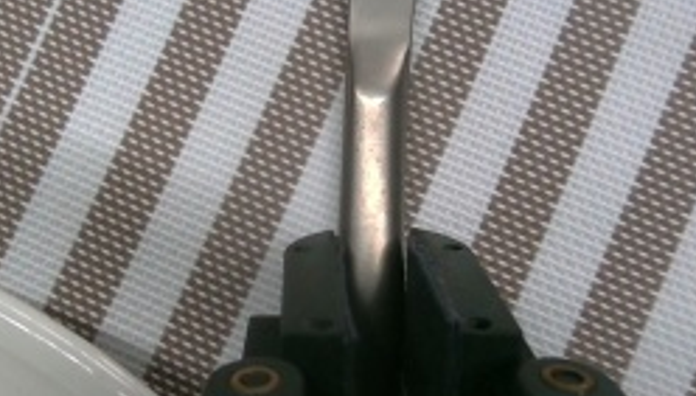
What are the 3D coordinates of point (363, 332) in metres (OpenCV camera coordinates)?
(0.002, 0.020, 0.088)

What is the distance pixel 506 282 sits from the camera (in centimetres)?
11.2

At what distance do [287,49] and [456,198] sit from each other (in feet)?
0.139

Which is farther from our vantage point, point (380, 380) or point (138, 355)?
point (138, 355)

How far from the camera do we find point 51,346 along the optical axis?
73 millimetres

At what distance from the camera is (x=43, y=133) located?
4.51 inches

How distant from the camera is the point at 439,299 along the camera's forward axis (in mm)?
77

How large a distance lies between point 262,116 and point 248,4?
22 mm

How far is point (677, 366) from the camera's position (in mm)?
110

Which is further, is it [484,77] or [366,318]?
[484,77]

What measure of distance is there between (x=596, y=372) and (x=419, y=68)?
66 millimetres

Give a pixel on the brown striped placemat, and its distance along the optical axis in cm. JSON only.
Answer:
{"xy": [624, 122], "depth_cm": 11.7}

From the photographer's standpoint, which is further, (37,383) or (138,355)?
(138,355)

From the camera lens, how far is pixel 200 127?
0.378ft

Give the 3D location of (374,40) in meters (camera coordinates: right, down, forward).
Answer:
(0.004, -0.024, 0.096)

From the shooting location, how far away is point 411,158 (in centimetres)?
11.3

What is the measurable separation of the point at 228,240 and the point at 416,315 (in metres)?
0.043

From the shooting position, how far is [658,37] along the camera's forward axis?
11.9cm

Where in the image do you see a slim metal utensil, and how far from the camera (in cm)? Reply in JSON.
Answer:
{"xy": [374, 122], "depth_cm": 9.3}
